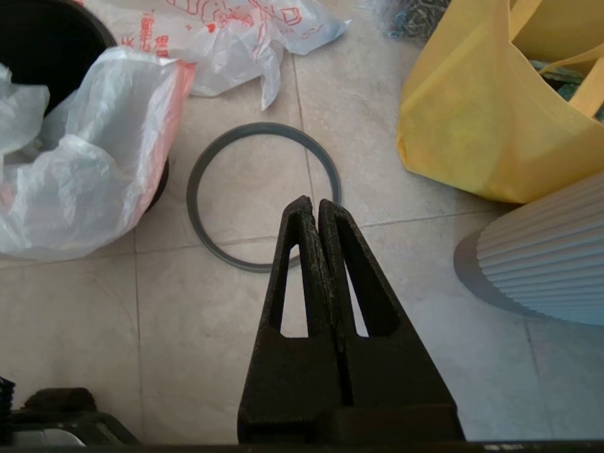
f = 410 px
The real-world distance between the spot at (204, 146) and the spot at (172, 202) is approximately 11.2 cm.
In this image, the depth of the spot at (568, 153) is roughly 42.0 cm.
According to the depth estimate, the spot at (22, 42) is 49.1 cm from the camera.
